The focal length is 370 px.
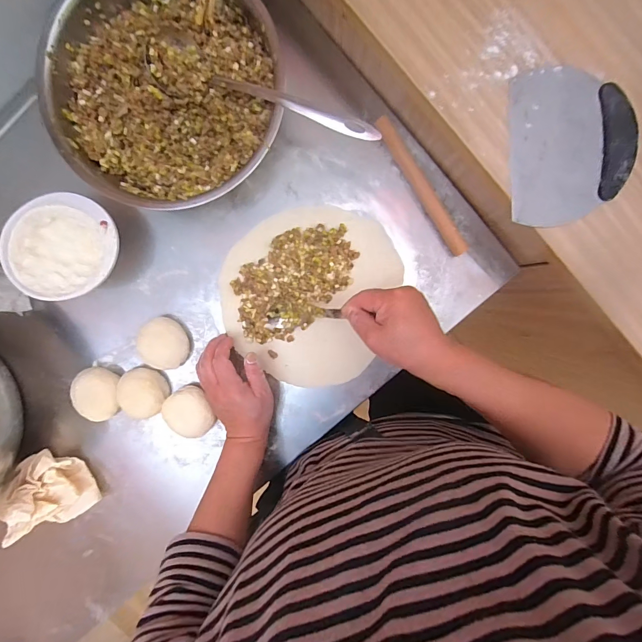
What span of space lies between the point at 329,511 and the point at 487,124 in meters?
0.398

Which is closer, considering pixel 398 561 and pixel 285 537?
pixel 398 561

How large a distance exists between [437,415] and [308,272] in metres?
0.267

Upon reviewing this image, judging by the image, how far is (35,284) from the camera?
0.436m

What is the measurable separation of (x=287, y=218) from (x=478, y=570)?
1.351 feet

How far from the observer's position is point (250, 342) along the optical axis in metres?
0.486

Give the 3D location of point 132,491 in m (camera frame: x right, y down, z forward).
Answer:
(-0.263, 0.239, 0.511)

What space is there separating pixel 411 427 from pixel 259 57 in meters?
0.465

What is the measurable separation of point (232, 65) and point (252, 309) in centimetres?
27.9

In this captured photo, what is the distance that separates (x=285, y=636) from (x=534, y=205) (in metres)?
0.424

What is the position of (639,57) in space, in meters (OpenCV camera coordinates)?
(0.334, -0.277, 0.383)

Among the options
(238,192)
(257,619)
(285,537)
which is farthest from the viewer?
(238,192)

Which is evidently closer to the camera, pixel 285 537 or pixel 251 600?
pixel 251 600

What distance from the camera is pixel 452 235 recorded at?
0.463 metres

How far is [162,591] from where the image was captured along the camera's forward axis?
351 millimetres

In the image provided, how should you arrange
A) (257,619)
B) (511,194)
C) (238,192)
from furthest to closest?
(238,192) → (511,194) → (257,619)

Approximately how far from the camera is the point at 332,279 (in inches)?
18.70

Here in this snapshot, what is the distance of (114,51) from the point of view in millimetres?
396

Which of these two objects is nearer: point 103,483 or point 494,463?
point 494,463

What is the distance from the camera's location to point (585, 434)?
1.068 ft

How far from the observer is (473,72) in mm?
375

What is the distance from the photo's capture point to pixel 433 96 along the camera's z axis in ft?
1.246

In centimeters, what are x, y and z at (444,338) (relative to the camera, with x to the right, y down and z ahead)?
(11.9, 1.7, 35.1)
